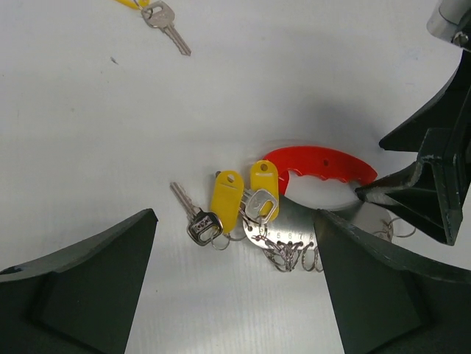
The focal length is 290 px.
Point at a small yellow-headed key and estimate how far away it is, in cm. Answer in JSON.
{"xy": [228, 192], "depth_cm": 21.2}
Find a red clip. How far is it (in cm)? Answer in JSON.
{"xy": [322, 162], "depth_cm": 25.2}
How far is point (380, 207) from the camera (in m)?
0.267
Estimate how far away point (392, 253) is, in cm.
8.8
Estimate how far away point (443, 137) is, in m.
0.148
